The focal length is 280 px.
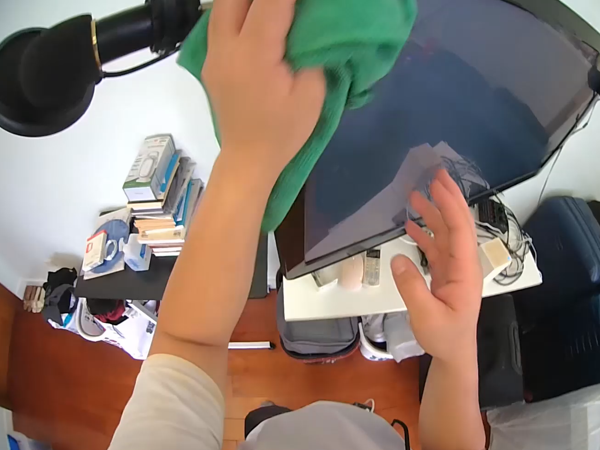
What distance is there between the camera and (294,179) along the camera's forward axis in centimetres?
25.1

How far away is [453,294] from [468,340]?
51 millimetres

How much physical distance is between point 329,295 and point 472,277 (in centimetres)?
55.5

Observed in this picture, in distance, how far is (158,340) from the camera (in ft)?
0.873

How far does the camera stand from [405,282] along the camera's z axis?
202 millimetres

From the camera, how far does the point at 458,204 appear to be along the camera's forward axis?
198 mm

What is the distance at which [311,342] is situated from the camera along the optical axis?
0.984 metres

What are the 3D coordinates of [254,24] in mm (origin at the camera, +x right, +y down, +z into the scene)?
(-27, -99, 114)

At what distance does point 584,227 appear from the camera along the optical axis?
0.786 meters

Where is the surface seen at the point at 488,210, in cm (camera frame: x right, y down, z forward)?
(64.9, -5.6, 82.1)

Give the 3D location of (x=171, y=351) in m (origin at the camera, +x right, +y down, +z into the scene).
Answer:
(-0.140, 0.129, 0.256)

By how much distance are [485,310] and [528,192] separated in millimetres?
552

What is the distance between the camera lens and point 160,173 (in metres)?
0.734

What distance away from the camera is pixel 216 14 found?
0.420 feet

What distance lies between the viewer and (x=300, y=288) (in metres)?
0.733
